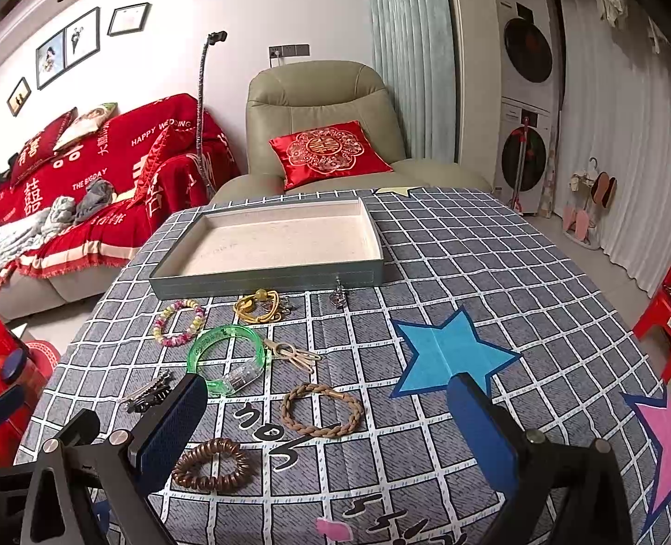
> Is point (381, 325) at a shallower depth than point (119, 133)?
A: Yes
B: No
A: Yes
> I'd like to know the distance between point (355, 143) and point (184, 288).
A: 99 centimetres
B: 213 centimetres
A: 99 centimetres
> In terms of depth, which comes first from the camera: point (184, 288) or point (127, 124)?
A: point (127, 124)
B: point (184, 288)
B: point (184, 288)
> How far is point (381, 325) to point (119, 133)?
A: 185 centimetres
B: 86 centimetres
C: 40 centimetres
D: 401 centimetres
A: 185 centimetres
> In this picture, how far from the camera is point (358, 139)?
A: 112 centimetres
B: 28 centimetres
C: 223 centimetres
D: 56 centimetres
A: 112 centimetres
